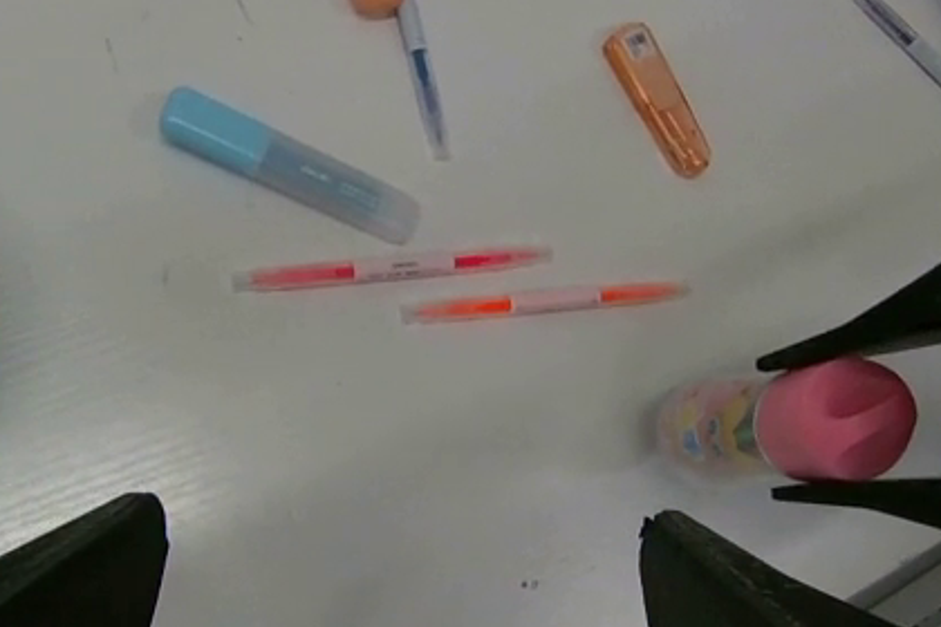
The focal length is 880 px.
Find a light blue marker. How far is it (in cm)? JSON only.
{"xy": [205, 126], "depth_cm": 37.3}
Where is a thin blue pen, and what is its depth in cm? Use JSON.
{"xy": [411, 23], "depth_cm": 42.3}
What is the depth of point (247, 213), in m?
0.391
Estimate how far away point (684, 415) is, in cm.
38.0
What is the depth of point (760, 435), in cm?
31.2
